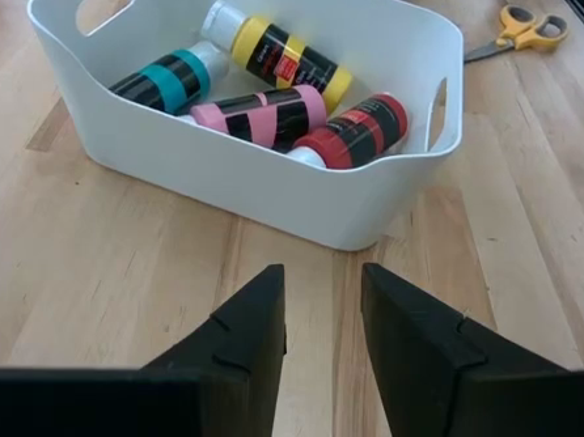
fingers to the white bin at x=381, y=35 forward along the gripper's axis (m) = 0.186
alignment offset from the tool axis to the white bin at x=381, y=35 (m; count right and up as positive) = (0.047, 0.065)
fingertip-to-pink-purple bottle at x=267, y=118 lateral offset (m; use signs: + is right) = -0.021
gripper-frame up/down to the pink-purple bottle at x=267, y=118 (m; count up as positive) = 0.021
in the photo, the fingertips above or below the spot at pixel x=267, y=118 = below
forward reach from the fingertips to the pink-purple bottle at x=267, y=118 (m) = 0.135
